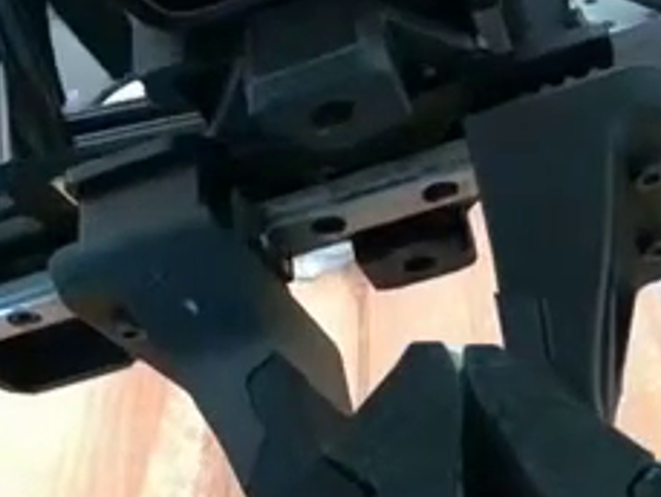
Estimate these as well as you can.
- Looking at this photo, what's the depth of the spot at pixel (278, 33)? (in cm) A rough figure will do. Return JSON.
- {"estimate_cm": 14}
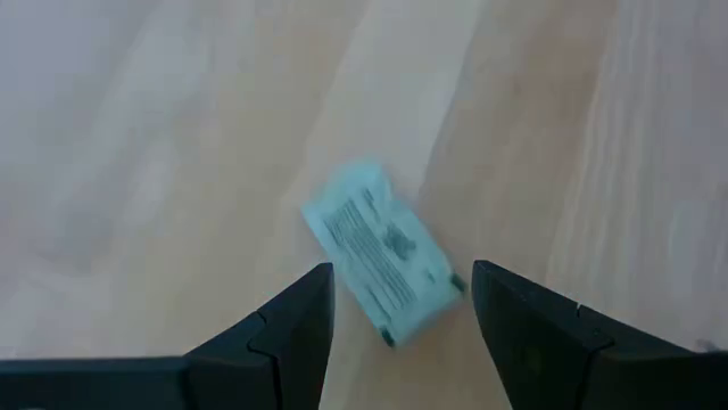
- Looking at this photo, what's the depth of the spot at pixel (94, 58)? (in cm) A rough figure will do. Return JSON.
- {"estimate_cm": 17}
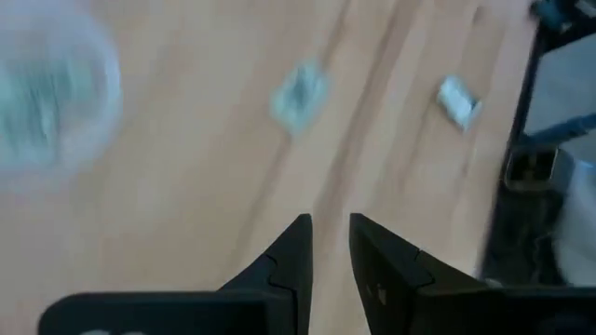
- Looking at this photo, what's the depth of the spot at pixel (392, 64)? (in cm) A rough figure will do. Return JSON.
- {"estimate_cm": 29}
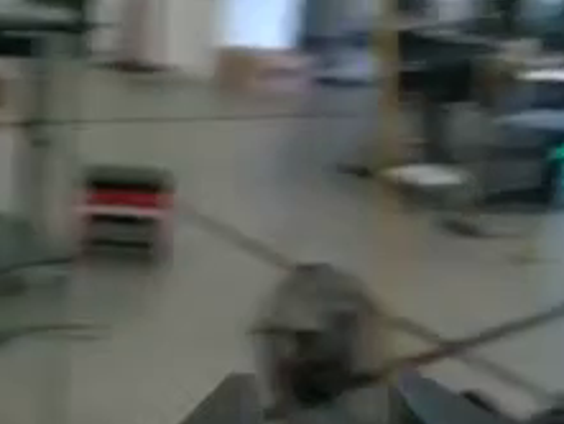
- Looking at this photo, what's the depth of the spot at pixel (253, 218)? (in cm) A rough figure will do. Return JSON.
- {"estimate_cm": 431}
